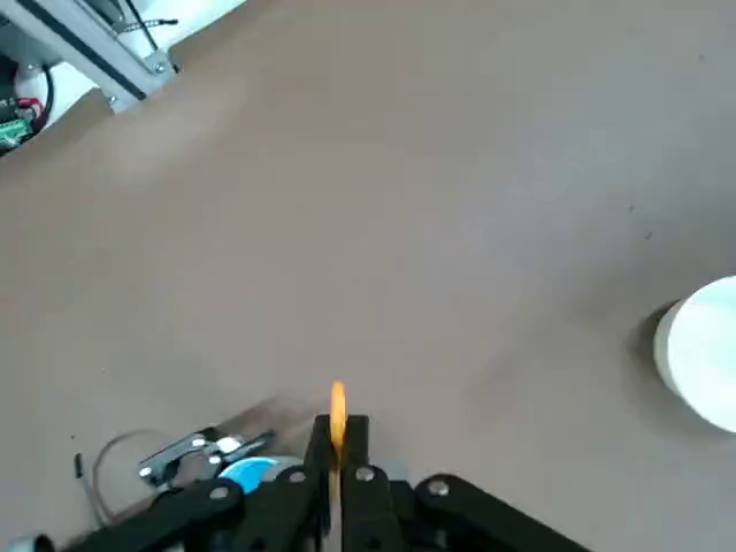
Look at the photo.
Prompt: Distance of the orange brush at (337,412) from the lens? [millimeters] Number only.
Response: 143

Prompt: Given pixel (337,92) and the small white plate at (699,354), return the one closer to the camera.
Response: small white plate at (699,354)

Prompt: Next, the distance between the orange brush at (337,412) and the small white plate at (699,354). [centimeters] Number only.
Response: 36.4

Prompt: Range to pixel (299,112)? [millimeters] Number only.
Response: 441

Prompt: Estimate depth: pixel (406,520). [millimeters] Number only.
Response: 99

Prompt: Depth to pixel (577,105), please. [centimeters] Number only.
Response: 41.3

